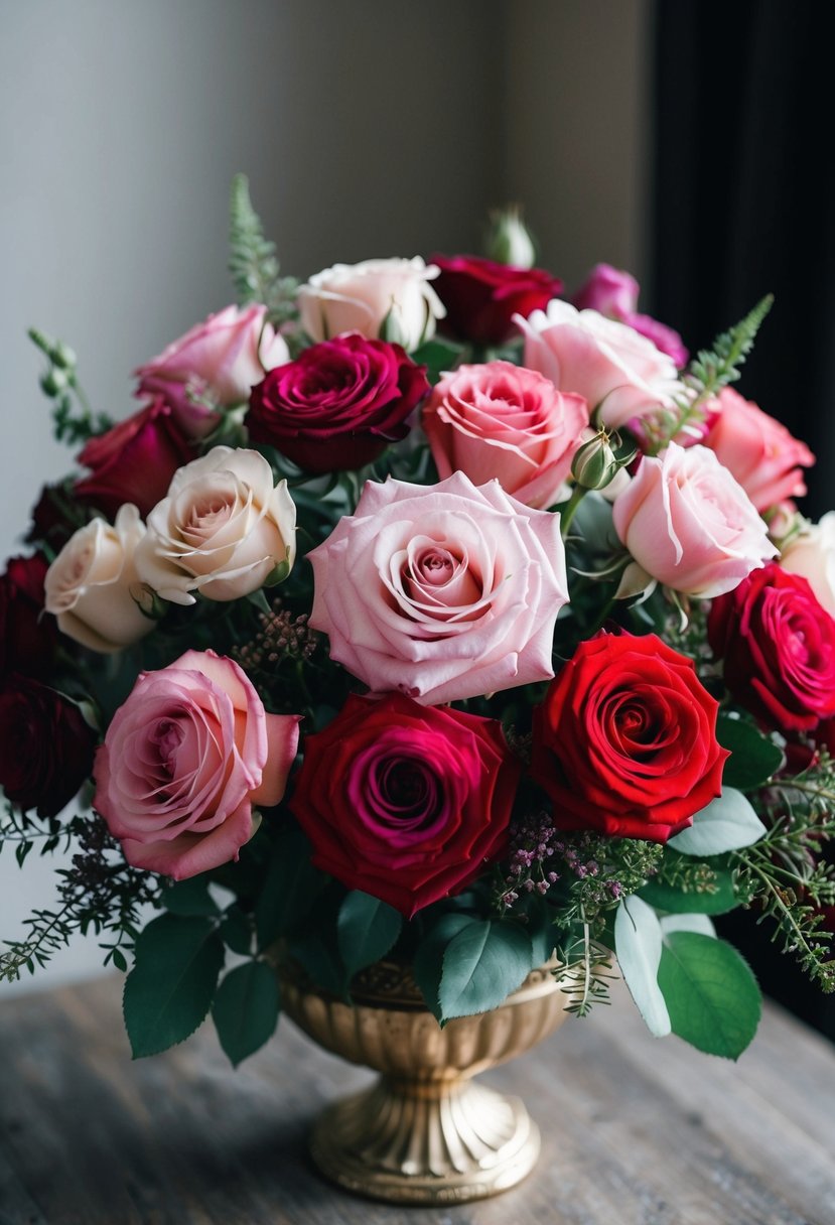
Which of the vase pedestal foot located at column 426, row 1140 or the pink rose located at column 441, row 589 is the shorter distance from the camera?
The pink rose is nearer the lens.
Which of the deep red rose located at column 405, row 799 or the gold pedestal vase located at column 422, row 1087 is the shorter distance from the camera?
The deep red rose is nearer the lens.
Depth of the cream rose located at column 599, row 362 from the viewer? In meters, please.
Roughly 0.973 meters from the viewpoint.
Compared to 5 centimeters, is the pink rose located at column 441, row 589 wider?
yes
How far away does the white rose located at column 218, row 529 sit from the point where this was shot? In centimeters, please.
About 89.9 centimeters.
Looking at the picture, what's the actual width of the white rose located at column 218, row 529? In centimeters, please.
Probably around 7.8 centimeters.
